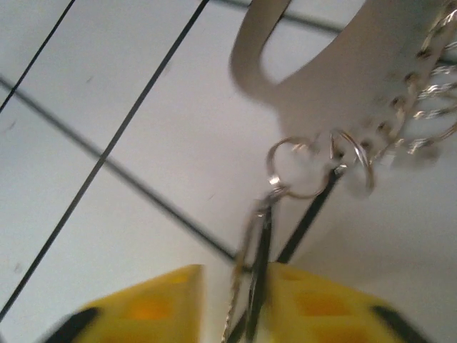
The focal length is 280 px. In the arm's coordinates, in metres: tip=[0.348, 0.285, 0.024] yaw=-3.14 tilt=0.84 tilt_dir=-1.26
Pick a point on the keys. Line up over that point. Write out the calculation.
Keys: pixel (255, 264)
Where the gripper would land: (245, 277)
Gap right in the image ≈ 0.004 m
Gap up in the image ≈ 0.004 m
Image right, in the arm's axes = (cos(yaw), sin(yaw)) = (cos(-3.14), sin(-3.14)) = (-1.000, -0.002)
Image up, in the arm's axes = (-sin(yaw), cos(yaw)) = (0.002, -1.000)
Move = gap right × image right + gap up × image up = 0.004 × (-1.000, -0.002) + 0.004 × (0.002, -1.000) = (-0.004, -0.004) m
Target = tip + move = (0.348, 0.285) + (-0.004, -0.004) = (0.344, 0.281) m
Length of the move = √((-0.004)² + (-0.004)²) = 0.006 m
Already lined up (within 0.02 m)? 0.006 < 0.02, so yes
